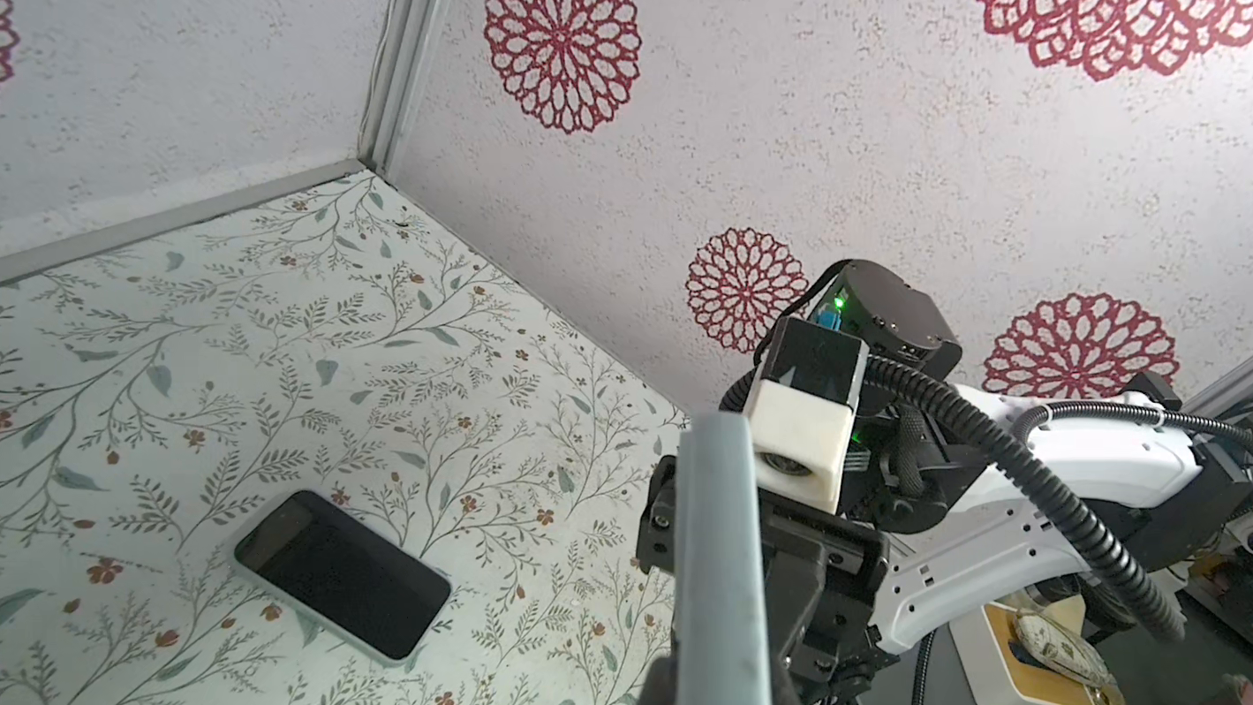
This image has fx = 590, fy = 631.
Find the depth of the phone. In inches, please. Answer in JSON.
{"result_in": 18.1}
how long the phone in real life
In inches, please. Answer in JSON.
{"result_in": 5.8}
